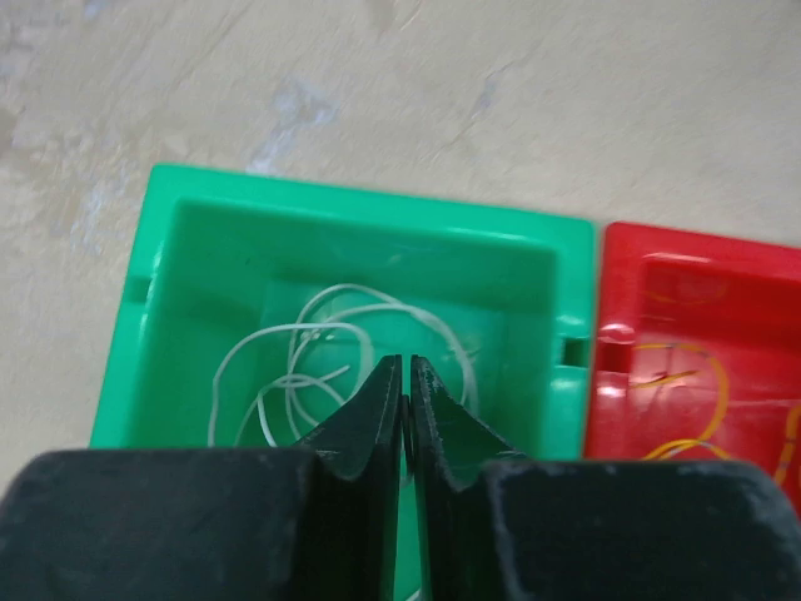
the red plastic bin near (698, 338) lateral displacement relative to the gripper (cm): right by 11.3
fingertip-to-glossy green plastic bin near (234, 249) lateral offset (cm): left by 5.2
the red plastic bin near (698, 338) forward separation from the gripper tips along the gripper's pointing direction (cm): 3.0
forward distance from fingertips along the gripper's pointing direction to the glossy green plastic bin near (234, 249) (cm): 2.8
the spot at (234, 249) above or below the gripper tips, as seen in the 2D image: above
